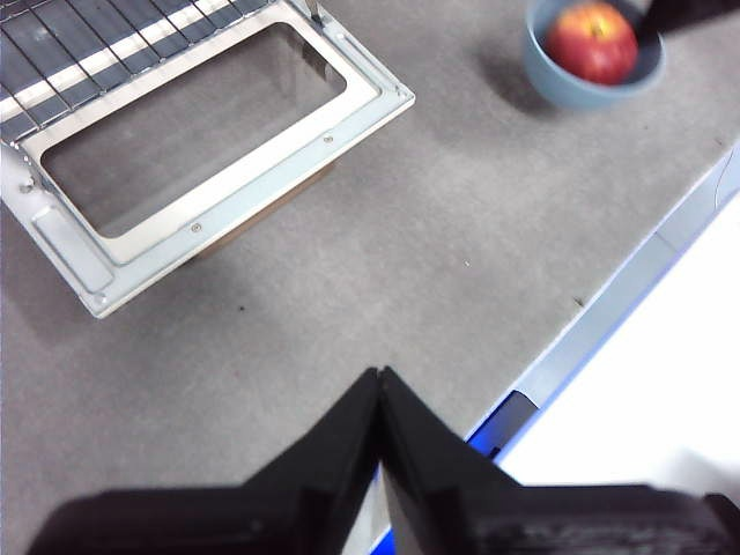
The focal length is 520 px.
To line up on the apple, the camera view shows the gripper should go up.
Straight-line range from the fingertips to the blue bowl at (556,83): 0.42m.
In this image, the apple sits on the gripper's right.
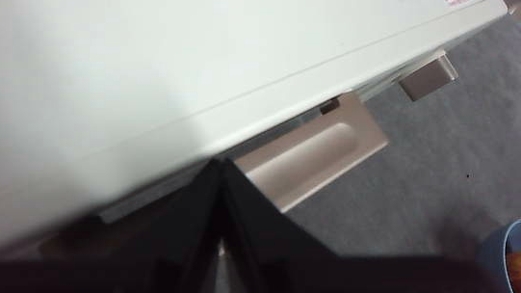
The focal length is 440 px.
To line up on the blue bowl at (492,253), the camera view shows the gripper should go down.
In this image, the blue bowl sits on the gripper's right.
